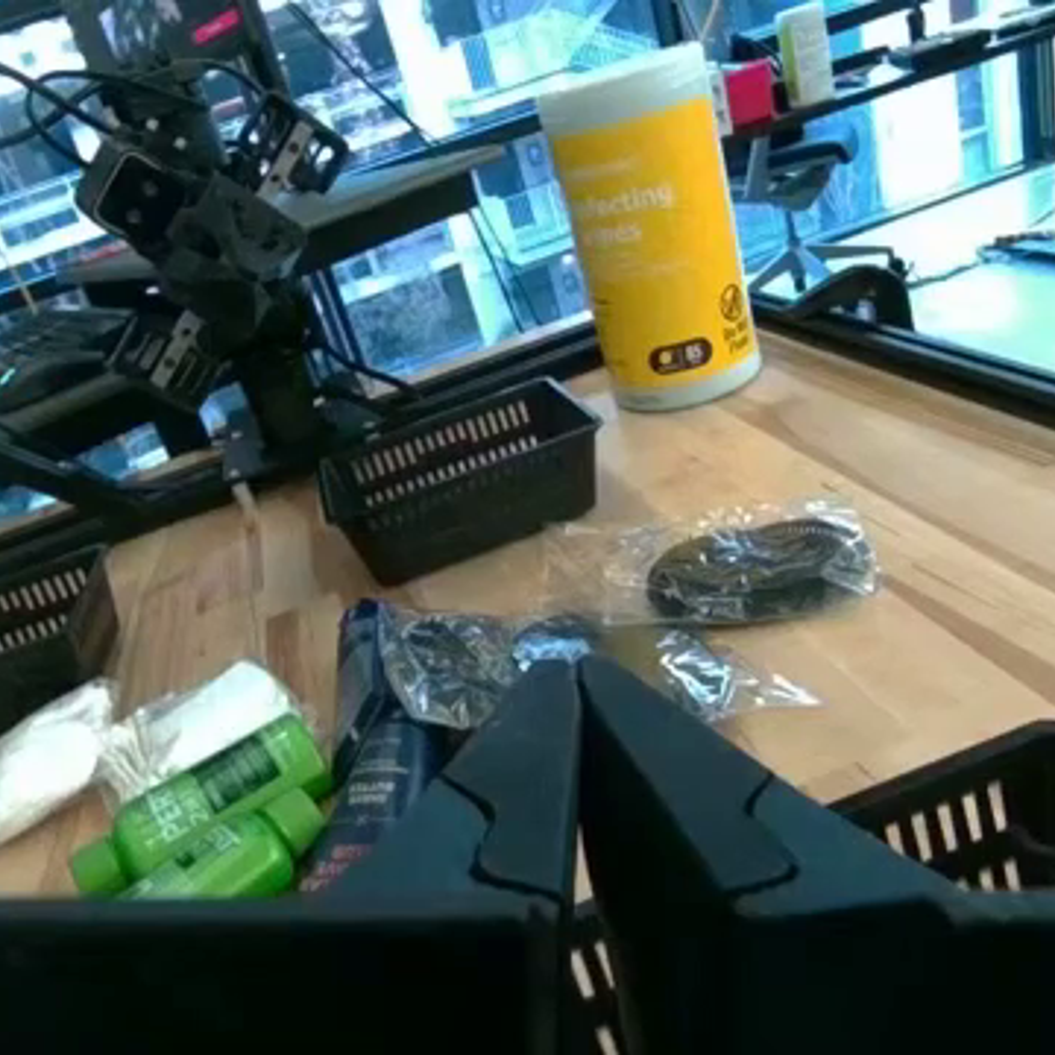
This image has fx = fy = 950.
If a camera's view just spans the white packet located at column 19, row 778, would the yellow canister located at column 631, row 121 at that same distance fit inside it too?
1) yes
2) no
2
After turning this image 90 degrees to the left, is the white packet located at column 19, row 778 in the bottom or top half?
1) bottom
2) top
1
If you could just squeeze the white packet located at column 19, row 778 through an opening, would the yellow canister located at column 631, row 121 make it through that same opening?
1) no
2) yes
1
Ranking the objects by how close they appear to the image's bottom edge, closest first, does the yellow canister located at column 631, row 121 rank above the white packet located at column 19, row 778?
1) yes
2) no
2
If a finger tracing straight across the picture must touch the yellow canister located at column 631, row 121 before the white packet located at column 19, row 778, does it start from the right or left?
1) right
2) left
1
